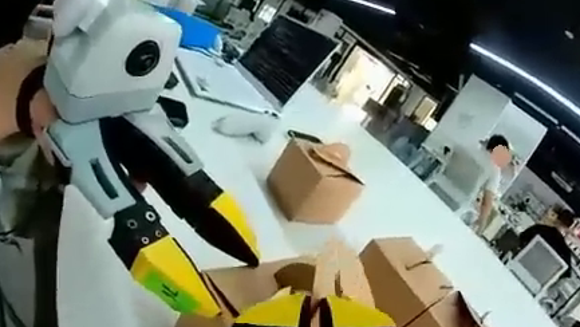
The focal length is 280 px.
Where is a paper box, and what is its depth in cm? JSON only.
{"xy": [312, 182], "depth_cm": 36.6}
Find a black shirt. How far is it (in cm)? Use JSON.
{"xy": [549, 235], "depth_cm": 171.9}
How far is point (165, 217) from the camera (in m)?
0.258
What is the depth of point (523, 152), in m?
3.102
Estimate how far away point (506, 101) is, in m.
4.103
